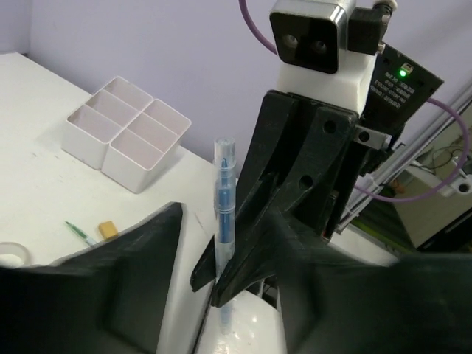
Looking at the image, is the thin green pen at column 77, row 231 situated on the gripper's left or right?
left
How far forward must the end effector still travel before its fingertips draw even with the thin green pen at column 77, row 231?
~143 mm
